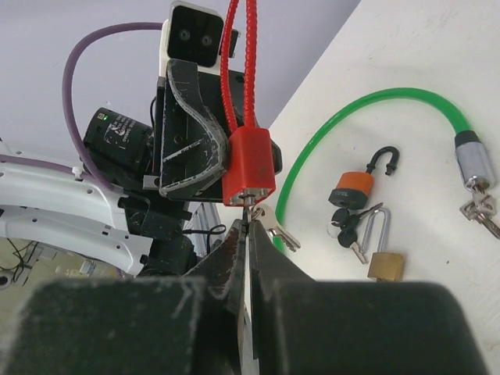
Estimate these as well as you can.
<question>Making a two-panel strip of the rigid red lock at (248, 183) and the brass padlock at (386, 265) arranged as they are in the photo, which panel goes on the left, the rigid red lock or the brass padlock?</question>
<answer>The rigid red lock</answer>
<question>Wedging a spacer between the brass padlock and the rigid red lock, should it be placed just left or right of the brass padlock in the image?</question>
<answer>Left</answer>
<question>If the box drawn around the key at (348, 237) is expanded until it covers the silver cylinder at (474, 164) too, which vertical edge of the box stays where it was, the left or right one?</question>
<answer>Left</answer>
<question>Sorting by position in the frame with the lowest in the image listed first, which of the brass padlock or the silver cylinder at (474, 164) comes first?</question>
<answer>The brass padlock</answer>
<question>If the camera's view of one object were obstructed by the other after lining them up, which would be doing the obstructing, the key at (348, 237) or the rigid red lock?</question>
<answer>The rigid red lock</answer>
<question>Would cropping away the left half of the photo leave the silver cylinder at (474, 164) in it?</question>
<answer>Yes</answer>
